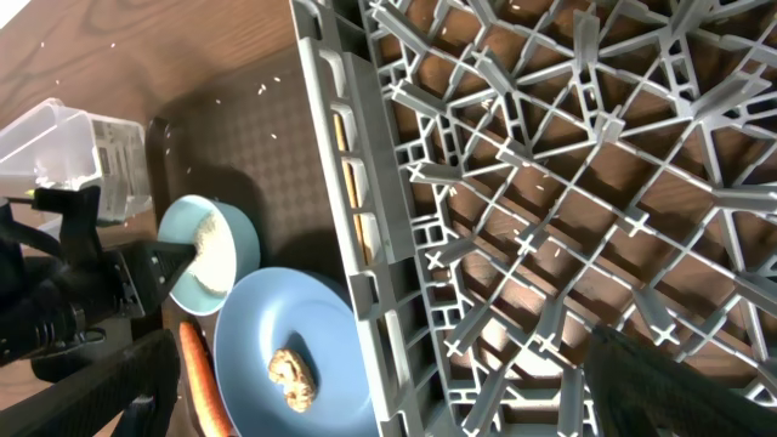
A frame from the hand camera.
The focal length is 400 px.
Operator: Turning the camera which way, right or left, would fail to move the light blue cup at (x=192, y=206) toward the centre of the frame?
Robot: right
Operator: Relative to the light blue cup at (x=192, y=206), is steering to the right a move toward or away from it?
Robot: away from
